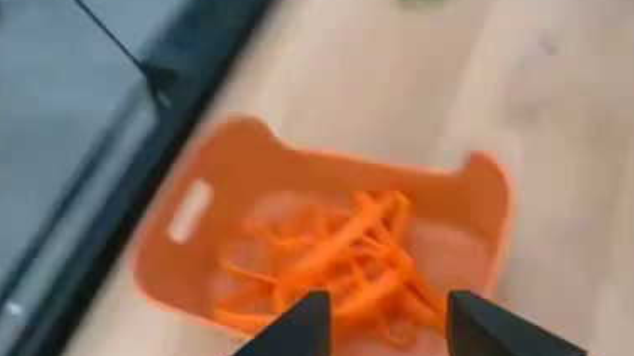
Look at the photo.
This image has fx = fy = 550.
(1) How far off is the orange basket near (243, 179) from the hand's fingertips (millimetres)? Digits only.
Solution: 193
